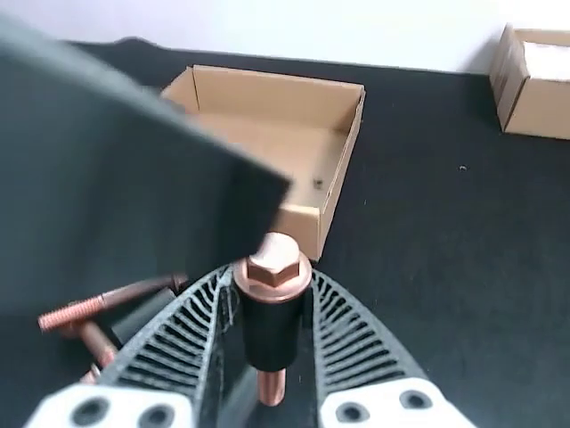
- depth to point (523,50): 35.8 cm
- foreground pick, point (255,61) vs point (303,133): point (303,133)
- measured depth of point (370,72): 47.5 cm
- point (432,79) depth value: 45.4 cm
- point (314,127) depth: 38.3 cm
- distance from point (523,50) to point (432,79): 10.6 cm
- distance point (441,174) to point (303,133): 12.9 cm
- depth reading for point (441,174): 33.1 cm
